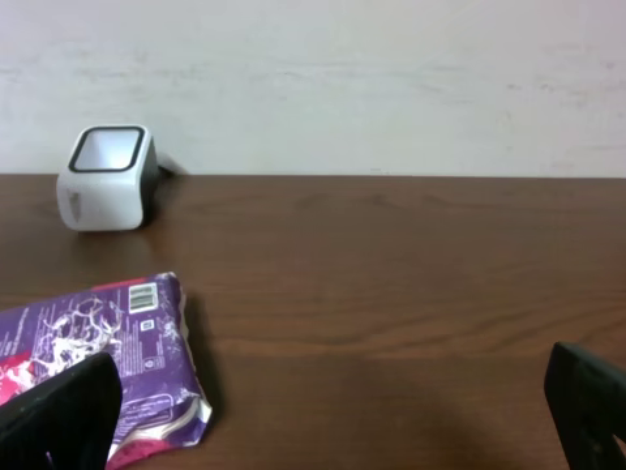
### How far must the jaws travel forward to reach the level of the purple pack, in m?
About 0.147 m.

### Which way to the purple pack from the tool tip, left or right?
Left, I think.

